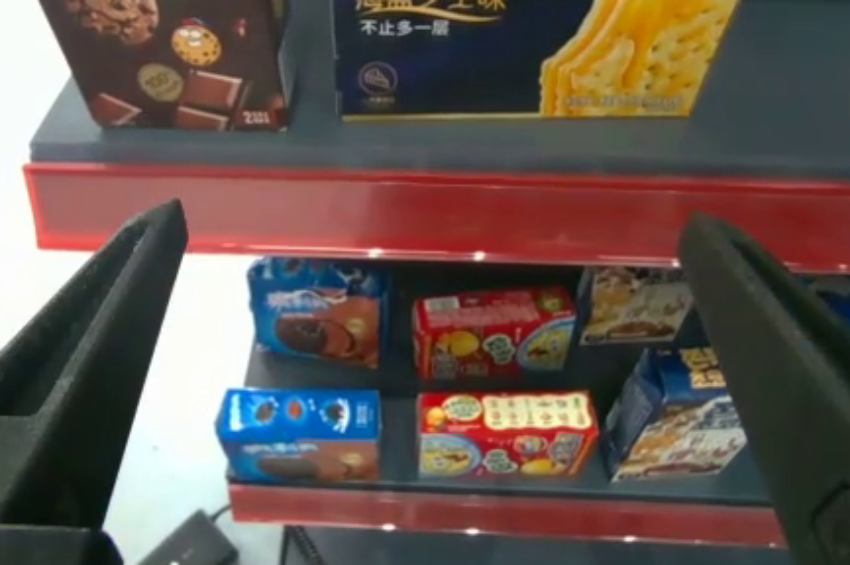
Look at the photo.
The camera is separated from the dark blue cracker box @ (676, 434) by 51.1 centimeters.
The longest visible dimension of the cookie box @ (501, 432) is 14.6 centimeters.
